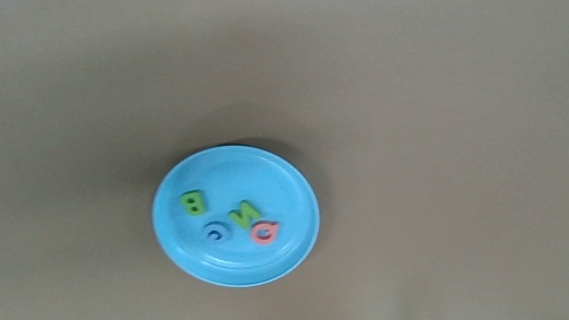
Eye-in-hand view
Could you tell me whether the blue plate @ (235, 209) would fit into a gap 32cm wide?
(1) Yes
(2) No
1
